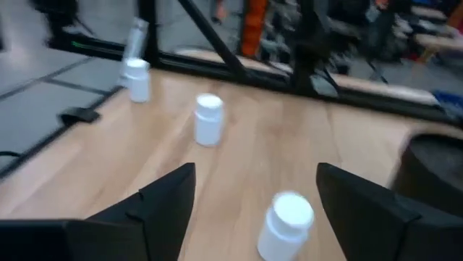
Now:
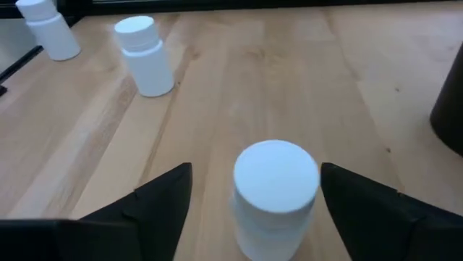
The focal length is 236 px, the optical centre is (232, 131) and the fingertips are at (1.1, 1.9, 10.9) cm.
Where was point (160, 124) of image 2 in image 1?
[209, 166]
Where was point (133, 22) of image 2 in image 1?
[209, 100]
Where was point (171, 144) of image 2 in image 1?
[217, 182]
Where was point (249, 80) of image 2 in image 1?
[270, 148]
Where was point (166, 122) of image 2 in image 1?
[213, 166]
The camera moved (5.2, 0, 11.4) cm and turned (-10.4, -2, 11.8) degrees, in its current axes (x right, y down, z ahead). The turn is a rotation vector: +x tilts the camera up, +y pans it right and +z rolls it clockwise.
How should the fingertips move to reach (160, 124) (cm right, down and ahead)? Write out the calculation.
Match in image 1: (209, 166)
Lens distortion: small
Corrected for the turn = (209, 166) rotated by (10.4, 2, -11.8) degrees = (221, 126)
Disparity in x = 221 − 160 = 61 px
Pixels from centre = 221 − 232 = -11 px
Depth = (focal length × move right − pixels from centre × move ahead) ÷ disparity = (236 × 5.2 − (-11) × 11.4) ÷ 61 = (1227.2 − (-125.4)) ÷ 61 = 1352.6 ÷ 61 = 22.2 cm
Right of the camera = (x − centre x) × depth ÷ focal length = (160 − 232) × 22.2 ÷ 236 = -6.8 cm
Down from the camera = (y − centre y) × depth ÷ focal length = (124 − 131) × 22.2 ÷ 236 = -0.7 cm
From the fingertips = (right, down, depth) − fingertips = (-6.8, -0.7, 22.2) − (1.1, 1.9, 10.9) = (-7.9, -2.6, 11.3) cm
Is that point where the fingertips would close? no
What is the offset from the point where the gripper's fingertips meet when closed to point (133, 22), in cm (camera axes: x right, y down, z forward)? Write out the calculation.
Match in image 1: (209, 100)
Lens distortion: small
Corrected for the turn = (209, 100) rotated by (10.4, 2, -11.8) degrees = (206, 60)
Disparity in x = 206 − 133 = 73 px
Pixels from centre = 206 − 232 = -26 px
Depth = (focal length × move right − pixels from centre × move ahead) ÷ disparity = (236 × 5.2 − (-26) × 11.4) ÷ 73 = (1227.2 − (-296.4)) ÷ 73 = 1523.6 ÷ 73 = 20.9 cm
Right of the camera = (x − centre x) × depth ÷ focal length = (133 − 232) × 20.9 ÷ 236 = -8.8 cm
Down from the camera = (y − centre y) × depth ÷ focal length = (22 − 131) × 20.9 ÷ 236 = -9.7 cm
From the fingertips = (right, down, depth) − fingertips = (-8.8, -9.7, 20.9) − (1.1, 1.9, 10.9) = (-9.9, -11.6, 10.0) cm
Is that point where the fingertips would close? no
